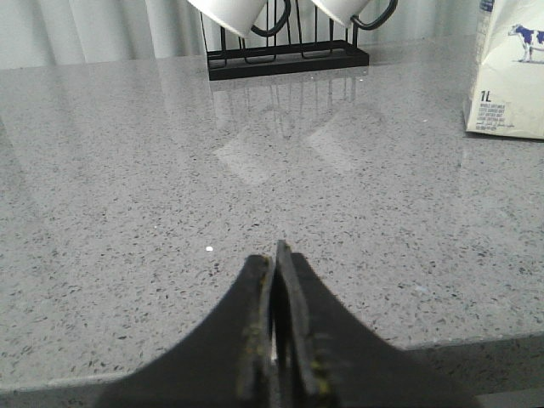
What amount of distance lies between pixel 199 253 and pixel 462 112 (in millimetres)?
305

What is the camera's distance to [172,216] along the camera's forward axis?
27.2 cm

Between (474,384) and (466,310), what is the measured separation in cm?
3.1

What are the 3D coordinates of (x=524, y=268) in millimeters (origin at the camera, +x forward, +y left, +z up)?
(212, -126, -41)

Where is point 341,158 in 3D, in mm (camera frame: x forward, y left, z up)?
(335, -55, 23)

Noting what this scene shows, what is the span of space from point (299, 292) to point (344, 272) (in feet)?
0.443

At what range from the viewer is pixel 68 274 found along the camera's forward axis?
0.226m

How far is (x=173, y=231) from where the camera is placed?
0.841ft

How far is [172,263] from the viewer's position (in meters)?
0.230

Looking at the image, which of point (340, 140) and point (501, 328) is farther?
point (340, 140)

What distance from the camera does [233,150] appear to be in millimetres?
361

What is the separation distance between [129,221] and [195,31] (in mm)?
531

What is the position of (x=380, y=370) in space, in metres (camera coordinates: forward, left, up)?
(0.057, -0.014, -0.025)

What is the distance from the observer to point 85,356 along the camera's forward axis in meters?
0.179

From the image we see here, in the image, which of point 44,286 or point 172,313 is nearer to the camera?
point 172,313

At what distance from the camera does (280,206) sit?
10.90 inches

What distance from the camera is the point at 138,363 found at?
0.572 feet

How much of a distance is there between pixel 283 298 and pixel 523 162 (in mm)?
283

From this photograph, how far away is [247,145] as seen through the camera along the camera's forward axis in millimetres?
367

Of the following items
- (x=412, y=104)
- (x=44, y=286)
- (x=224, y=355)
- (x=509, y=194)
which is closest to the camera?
(x=224, y=355)

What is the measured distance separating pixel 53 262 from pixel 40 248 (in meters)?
0.019

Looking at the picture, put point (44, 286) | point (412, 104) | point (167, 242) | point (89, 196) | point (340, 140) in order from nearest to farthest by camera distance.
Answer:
point (44, 286) < point (167, 242) < point (89, 196) < point (340, 140) < point (412, 104)

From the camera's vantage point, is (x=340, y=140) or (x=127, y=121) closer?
(x=340, y=140)
